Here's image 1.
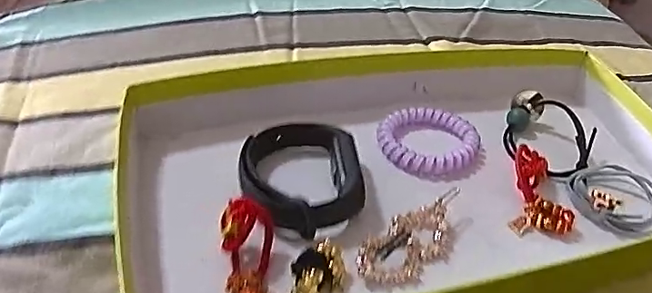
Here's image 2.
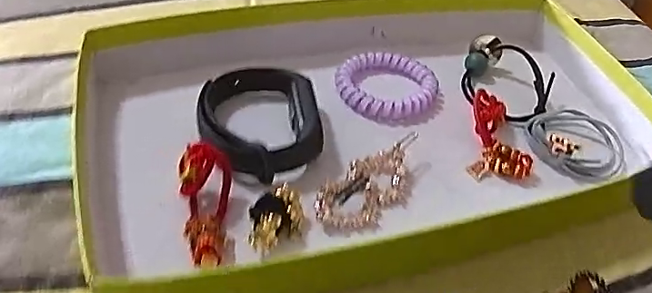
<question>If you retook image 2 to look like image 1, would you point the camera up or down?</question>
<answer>up</answer>
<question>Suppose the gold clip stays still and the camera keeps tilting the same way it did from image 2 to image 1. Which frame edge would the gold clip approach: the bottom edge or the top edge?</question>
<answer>the bottom edge</answer>
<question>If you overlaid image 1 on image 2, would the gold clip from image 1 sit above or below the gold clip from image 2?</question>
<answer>below</answer>
